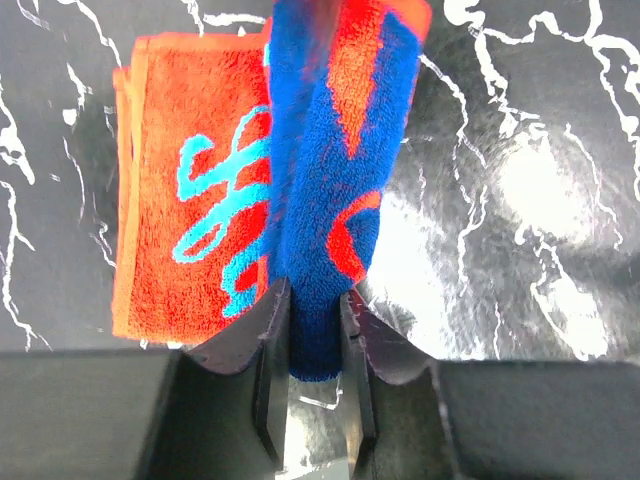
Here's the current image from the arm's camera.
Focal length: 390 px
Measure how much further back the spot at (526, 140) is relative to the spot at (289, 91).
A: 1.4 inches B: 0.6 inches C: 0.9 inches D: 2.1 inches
A: 1.4 inches
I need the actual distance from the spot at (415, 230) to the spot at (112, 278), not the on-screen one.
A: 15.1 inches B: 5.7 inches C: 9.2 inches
B: 5.7 inches
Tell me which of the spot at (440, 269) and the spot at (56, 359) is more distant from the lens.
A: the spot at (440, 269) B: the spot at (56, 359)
A: the spot at (440, 269)
